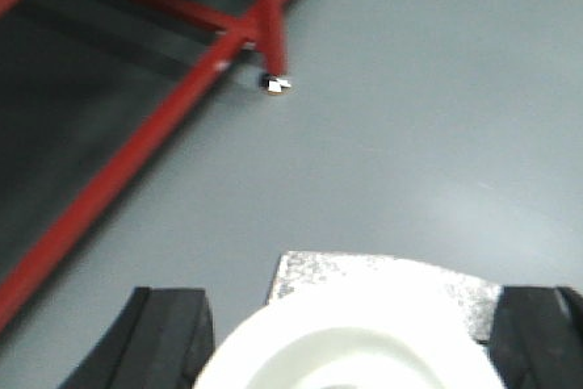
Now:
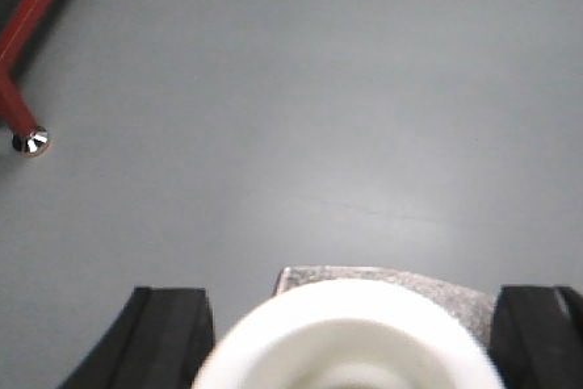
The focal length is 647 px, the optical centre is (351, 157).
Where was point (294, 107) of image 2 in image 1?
[516, 108]
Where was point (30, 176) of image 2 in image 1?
[267, 113]
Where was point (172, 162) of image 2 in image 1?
[392, 131]
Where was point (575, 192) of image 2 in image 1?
out of view
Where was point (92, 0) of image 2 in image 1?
out of view
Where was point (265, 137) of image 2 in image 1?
[483, 129]
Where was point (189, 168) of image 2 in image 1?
[406, 140]
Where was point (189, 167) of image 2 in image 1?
[406, 139]
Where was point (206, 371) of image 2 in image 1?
on the gripper
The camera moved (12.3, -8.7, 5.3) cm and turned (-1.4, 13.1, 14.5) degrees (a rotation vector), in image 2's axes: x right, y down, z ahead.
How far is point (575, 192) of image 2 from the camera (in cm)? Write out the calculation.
Match in image 1: out of view, so can't triangulate
Depth ≈ 138.6 cm
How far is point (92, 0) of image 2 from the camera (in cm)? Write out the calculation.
Match in image 1: out of view, so can't triangulate
Depth ≈ 174.1 cm
